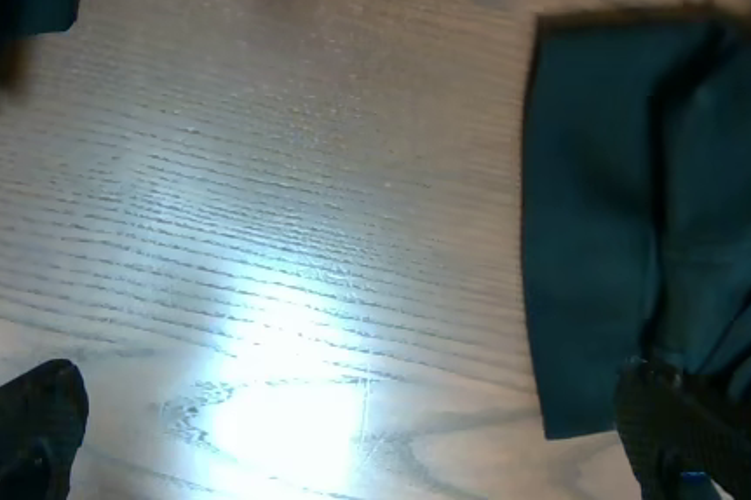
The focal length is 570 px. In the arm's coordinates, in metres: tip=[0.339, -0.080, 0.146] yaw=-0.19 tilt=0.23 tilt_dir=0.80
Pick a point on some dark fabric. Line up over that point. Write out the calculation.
Dark fabric: at (715, 140)
Going straight down, the gripper lands at: (303, 170)
Error right in the image ≈ 0.187 m
Error up in the image ≈ 0.014 m
Image right, in the arm's axes = (cos(yaw), sin(yaw)) = (cos(-0.19), sin(-0.19)) = (0.982, -0.189)
Image up, in the arm's axes = (-sin(yaw), cos(yaw)) = (0.189, 0.982)
Move = error right × image right + error up × image up = 0.187 × (0.982, -0.189) + 0.014 × (0.189, 0.982) = (0.186, -0.022) m
Target = tip + move = (0.339, -0.080) + (0.186, -0.022) = (0.525, -0.102) m
Distance to move = √(0.186² + (-0.022)²) = 0.187 m
Lined up already (within 0.02 m)? 0.187 ≥ 0.02, so no
